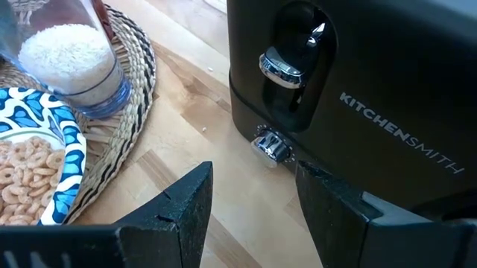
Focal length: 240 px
> Q: lateral offset of the blue-and-white bowl at column 35, row 115 from the end effector's fingertips.
7.6 in to the left.
> Is the gripper going to be short of the blue-and-white bowl at column 35, row 115 even after moving 8 in in the direction it points? True or false?
false
